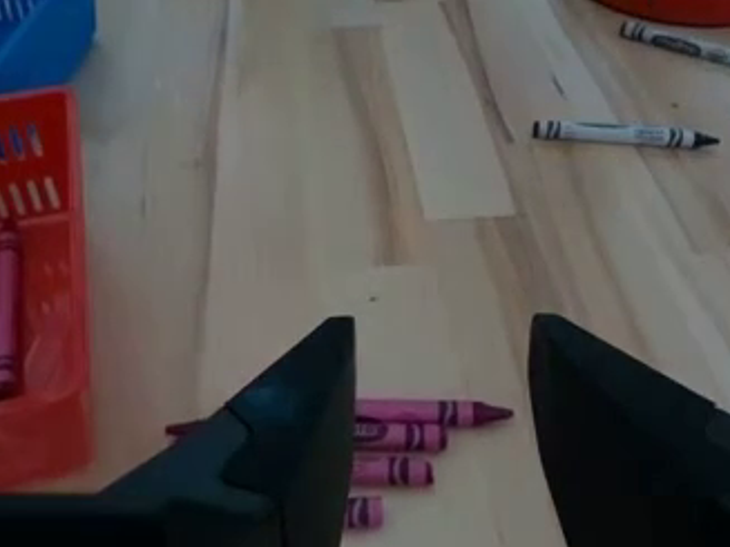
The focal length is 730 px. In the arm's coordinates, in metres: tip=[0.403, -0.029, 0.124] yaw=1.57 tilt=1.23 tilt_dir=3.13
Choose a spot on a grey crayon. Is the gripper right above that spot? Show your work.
Grey crayon: at (637, 30)
Going straight down, the gripper lands: below the picture
Offset right in the picture ≈ 0.149 m
Offset up in the picture ≈ 0.339 m
Picture right, in the arm's axes = (cos(yaw), sin(yaw)) = (cos(1.57), sin(1.57)) = (0.001, 1.000)
Picture up, in the arm's axes = (-sin(yaw), cos(yaw)) = (-1.000, 0.001)
Move = offset right * picture right + offset up * picture up = 0.149 * (0.001, 1.000) + 0.339 * (-1.000, 0.001) = (-0.339, 0.149) m
Goal = tip + move = (0.403, -0.029) + (-0.339, 0.149) = (0.064, 0.120) m
Length of the move = sqrt((-0.339)^2 + 0.149^2) = 0.370 m
Lined up (within 0.02 m)? 0.370 >= 0.02, so no
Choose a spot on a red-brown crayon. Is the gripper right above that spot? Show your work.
Red-brown crayon: at (5, 362)
Going straight down, the gripper lands: below the picture
Offset right in the picture ≈ -0.136 m
Offset up in the picture ≈ 0.088 m
Picture right, in the arm's axes = (cos(yaw), sin(yaw)) = (cos(1.57), sin(1.57)) = (0.001, 1.000)
Picture up, in the arm's axes = (-sin(yaw), cos(yaw)) = (-1.000, 0.001)
Move = offset right * picture right + offset up * picture up = -0.136 * (0.001, 1.000) + 0.088 * (-1.000, 0.001) = (-0.088, -0.136) m
Goal = tip + move = (0.403, -0.029) + (-0.088, -0.136) = (0.315, -0.165) m
Length of the move = sqrt((-0.088)^2 + (-0.136)^2) = 0.162 m
Lined up (within 0.02 m)? 0.162 >= 0.02, so no
